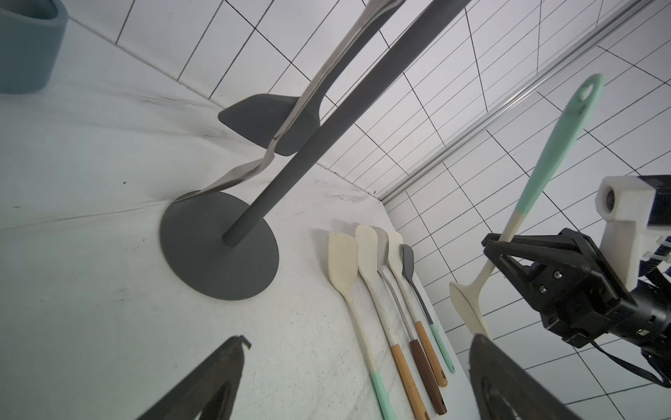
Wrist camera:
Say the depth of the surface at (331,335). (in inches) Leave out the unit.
13.2
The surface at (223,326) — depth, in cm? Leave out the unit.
22.9
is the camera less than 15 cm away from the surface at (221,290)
No.
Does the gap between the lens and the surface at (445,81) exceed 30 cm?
Yes.
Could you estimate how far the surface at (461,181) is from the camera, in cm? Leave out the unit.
79.3
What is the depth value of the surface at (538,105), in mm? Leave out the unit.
708
